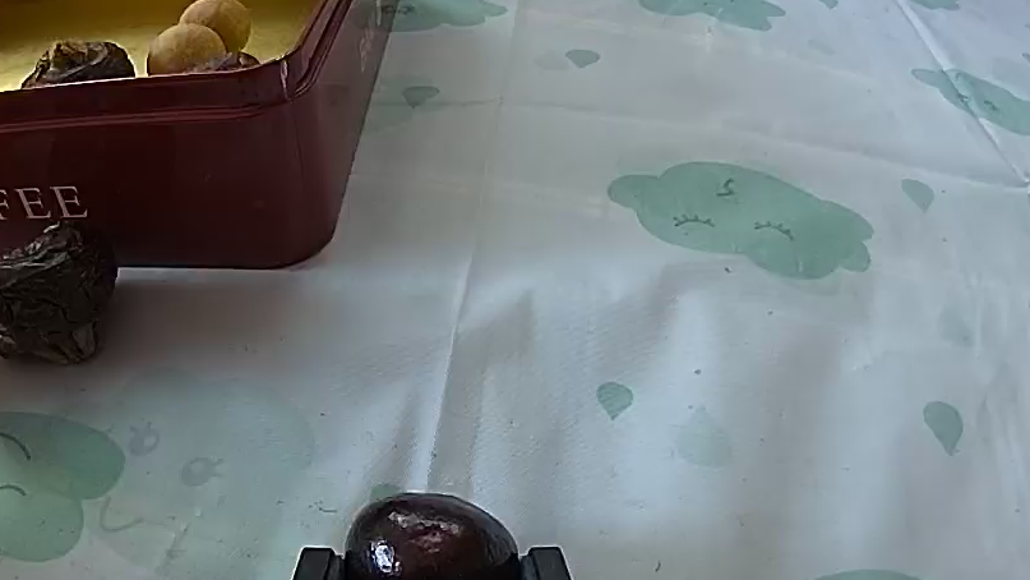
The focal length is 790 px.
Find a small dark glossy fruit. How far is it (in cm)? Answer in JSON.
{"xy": [429, 564], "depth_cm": 11.2}
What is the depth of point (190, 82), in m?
0.146
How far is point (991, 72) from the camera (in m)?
0.264
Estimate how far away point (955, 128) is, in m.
0.230
